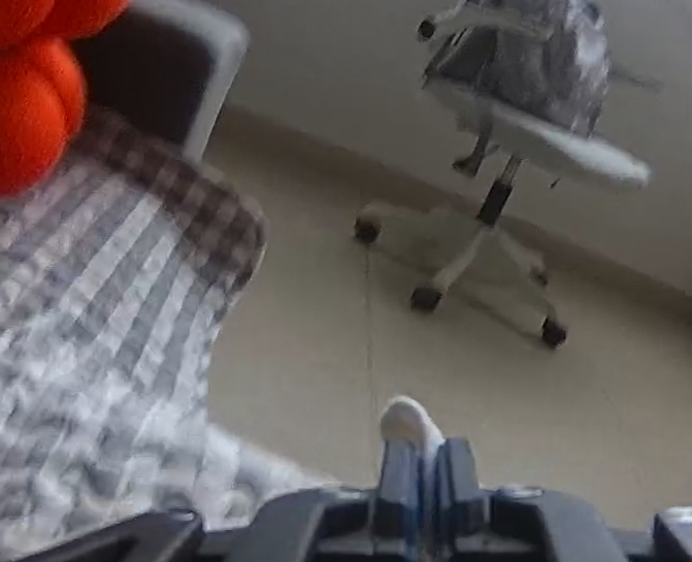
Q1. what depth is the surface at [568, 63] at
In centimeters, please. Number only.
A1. 159.9

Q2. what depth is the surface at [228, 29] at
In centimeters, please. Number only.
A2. 75.6

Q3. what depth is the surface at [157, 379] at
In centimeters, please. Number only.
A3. 51.2

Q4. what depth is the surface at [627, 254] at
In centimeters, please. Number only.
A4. 238.9

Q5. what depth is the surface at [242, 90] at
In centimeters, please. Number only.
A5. 219.8

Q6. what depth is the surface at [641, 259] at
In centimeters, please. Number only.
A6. 239.2

